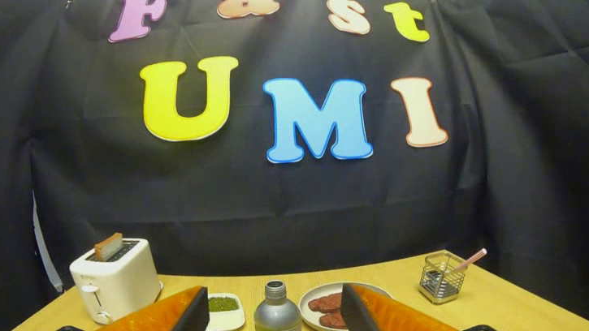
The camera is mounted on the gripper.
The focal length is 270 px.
The distance between the lens and the spot at (128, 22) is 721 mm.
Out of the spot at (125, 70) and the spot at (473, 161), closest to the camera is the spot at (125, 70).
The z-distance from the camera to the spot at (207, 284) is 589 mm.
The depth at the spot at (88, 74) is 667 mm.
